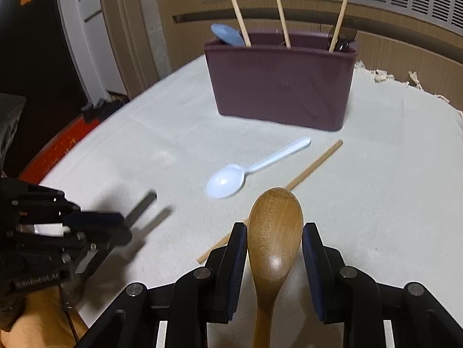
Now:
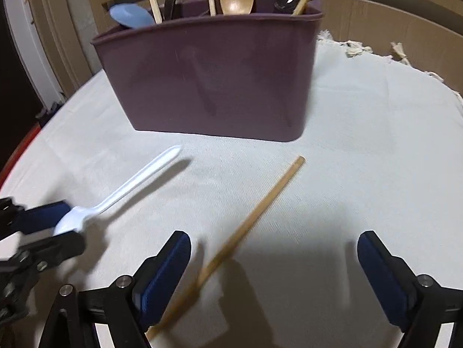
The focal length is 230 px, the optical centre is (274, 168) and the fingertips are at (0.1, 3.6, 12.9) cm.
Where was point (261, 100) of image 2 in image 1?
[317, 102]
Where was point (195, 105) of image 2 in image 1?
[270, 103]
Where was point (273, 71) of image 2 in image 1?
[327, 84]
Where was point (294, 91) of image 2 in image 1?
[338, 102]
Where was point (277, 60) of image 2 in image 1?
[329, 78]
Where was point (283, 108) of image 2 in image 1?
[330, 111]
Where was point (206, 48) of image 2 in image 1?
[283, 67]
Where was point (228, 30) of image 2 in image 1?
[302, 58]
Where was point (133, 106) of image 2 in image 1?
[223, 98]
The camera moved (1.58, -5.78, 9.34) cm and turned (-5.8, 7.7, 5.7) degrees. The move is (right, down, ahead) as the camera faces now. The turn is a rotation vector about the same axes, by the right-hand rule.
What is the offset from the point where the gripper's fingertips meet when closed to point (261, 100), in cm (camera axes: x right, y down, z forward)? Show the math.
Match in image 1: (317, 102)
Lens distortion: too large to triangulate
Estimated depth ≈ 15.7 cm
Right of the camera ≈ -1.0 cm
Down from the camera ≈ -4.8 cm
Offset = (right, down, depth) − fingertips = (-1.0, -4.8, 15.7) − (0.1, 3.6, 12.9) = (-1.1, -8.4, 2.8) cm
Would closing now pinch that exact spot? no
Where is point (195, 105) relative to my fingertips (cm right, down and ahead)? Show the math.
Match in image 1: (270, 103)
Lens distortion: too large to triangulate
Estimated depth ≈ 16.7 cm
Right of the camera ≈ -6.1 cm
Down from the camera ≈ -4.9 cm
Offset = (right, down, depth) − fingertips = (-6.1, -4.9, 16.7) − (0.1, 3.6, 12.9) = (-6.2, -8.5, 3.8) cm
Would closing now pinch that exact spot? no
